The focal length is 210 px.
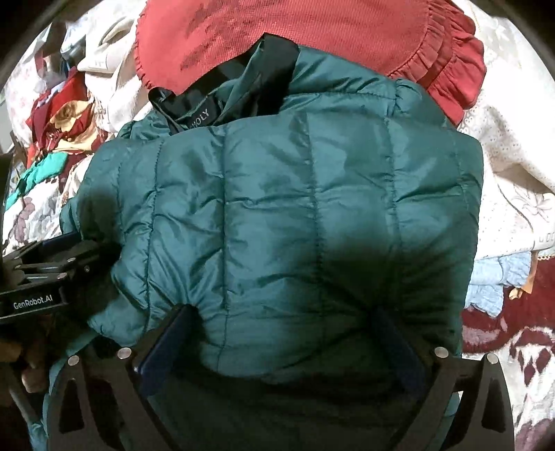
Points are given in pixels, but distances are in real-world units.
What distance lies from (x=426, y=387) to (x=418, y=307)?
1.88 inches

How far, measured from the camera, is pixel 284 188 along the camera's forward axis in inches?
3.88

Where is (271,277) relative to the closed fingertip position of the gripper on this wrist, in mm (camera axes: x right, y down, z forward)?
(-4, -21, -35)

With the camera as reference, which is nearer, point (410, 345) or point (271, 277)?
point (410, 345)

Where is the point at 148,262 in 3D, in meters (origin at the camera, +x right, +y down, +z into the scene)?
(-0.076, 0.011, 0.108)

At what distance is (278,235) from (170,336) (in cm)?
6.7

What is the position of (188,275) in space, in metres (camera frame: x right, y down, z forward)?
(-0.046, 0.016, 0.102)

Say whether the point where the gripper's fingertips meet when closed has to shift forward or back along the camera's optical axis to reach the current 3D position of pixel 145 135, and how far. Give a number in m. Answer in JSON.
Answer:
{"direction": "forward", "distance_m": 0.086}

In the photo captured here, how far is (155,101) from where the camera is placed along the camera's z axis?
0.181 meters

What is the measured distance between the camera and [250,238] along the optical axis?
98 millimetres

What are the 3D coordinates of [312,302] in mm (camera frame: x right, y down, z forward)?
(15, 26, 92)

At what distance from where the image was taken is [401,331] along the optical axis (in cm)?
7.2

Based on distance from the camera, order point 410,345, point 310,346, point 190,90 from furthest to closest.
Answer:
point 190,90 > point 310,346 > point 410,345

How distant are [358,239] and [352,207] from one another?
1.5cm

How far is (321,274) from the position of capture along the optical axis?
0.093 metres

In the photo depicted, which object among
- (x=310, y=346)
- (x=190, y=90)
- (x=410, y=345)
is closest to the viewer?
(x=410, y=345)

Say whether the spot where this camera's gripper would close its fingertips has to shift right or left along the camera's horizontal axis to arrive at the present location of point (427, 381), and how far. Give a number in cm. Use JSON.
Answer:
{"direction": "right", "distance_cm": 4.9}

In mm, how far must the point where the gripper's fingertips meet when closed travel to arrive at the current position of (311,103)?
144

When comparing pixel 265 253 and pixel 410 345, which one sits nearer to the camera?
pixel 410 345

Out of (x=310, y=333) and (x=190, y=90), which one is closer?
(x=310, y=333)

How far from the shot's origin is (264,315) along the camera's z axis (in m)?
0.094

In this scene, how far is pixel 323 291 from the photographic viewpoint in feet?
0.303

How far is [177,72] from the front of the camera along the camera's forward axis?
16.5 cm

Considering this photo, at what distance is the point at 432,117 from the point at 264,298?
7.03 inches

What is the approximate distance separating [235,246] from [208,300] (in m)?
0.031

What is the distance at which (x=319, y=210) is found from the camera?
96 mm

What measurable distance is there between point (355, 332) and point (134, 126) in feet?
1.145
